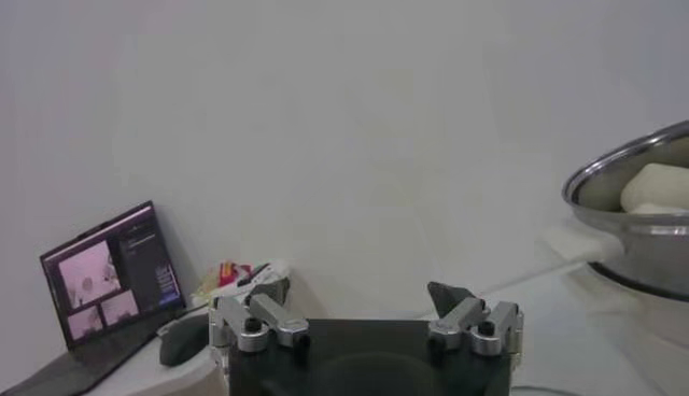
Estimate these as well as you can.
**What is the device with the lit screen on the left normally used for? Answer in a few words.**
Computing and viewing content

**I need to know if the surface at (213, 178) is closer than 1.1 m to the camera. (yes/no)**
yes

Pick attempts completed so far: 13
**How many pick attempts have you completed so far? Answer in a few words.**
13 pick attempts

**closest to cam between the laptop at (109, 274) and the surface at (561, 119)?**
Between the laptop at (109, 274) and the surface at (561, 119), the one closer to the camera is the surface at (561, 119).

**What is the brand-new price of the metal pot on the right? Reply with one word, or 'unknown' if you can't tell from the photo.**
Unknown

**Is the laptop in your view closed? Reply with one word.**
No

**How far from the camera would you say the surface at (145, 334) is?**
The distance between the camera and the surface at (145, 334) comes out to 0.679 m.

